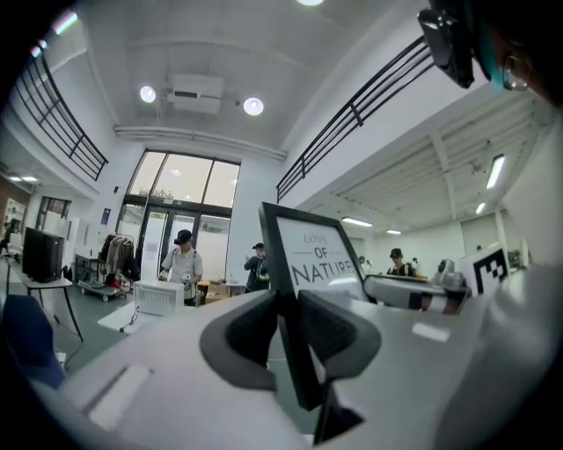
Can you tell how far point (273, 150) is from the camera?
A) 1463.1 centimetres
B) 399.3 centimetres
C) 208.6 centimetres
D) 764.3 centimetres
B
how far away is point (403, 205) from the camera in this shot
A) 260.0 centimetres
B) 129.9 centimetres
A
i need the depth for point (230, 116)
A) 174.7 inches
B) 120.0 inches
B
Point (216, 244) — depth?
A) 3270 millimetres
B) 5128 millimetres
A
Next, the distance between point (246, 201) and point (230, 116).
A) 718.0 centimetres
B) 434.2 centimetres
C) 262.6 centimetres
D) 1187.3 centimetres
C
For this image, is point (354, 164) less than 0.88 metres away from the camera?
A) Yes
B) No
B
